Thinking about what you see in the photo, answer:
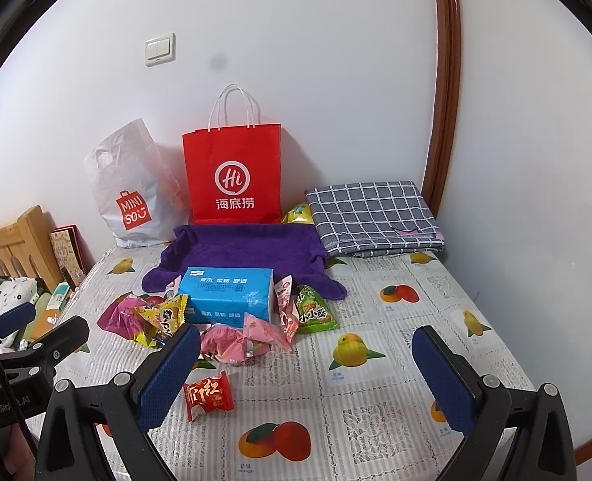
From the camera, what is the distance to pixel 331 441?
21.5cm

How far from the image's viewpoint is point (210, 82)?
0.52 meters

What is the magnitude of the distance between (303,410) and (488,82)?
0.78m

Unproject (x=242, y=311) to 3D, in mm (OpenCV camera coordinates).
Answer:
(-80, 105, 355)

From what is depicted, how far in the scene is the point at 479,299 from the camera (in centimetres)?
52.1

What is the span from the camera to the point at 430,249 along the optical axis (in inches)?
22.83

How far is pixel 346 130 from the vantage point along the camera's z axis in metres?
0.62

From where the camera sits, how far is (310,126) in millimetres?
613

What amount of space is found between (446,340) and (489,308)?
29.3 cm

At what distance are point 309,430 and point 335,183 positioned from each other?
24.25 inches

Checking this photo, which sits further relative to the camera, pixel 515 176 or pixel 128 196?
pixel 128 196

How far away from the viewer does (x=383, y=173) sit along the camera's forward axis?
0.69 m

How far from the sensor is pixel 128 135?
42.6 centimetres

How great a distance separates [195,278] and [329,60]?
0.60m

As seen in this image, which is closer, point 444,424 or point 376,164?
point 444,424

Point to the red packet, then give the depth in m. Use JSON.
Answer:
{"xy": [208, 396], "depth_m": 0.240}

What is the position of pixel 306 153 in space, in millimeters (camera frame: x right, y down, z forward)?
(28, -238, 651)

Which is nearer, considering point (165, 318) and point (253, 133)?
point (165, 318)
